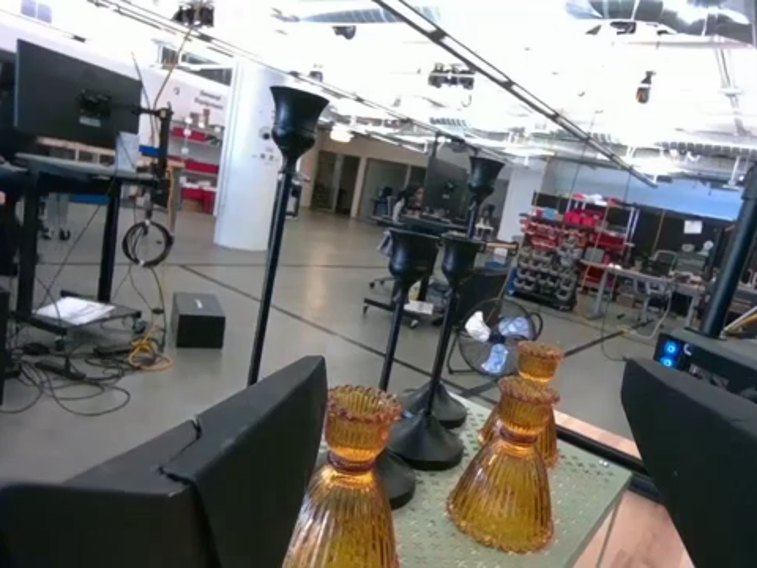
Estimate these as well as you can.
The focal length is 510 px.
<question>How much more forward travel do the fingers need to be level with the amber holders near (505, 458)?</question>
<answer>About 6 inches.</answer>
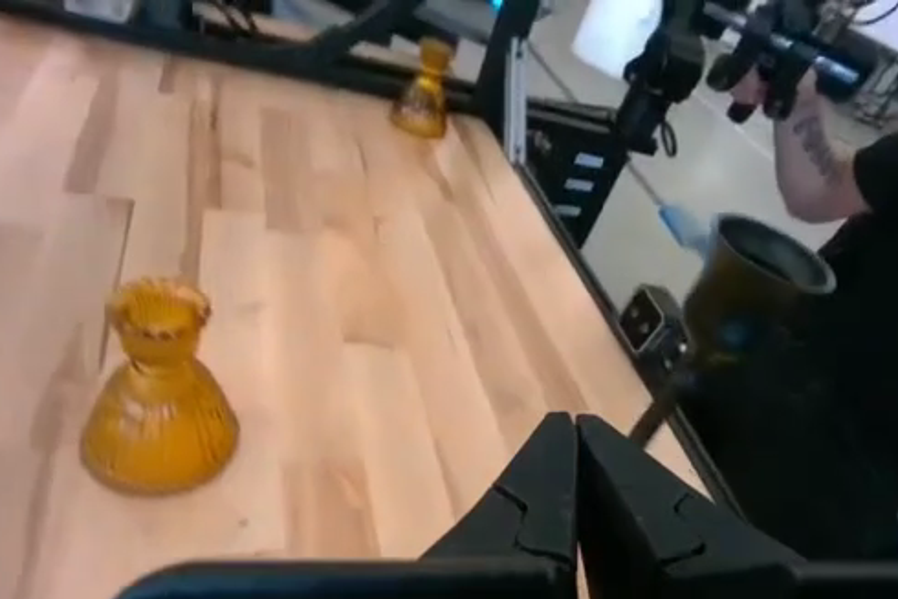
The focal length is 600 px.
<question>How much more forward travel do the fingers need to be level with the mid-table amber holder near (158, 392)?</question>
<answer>About 5 inches.</answer>
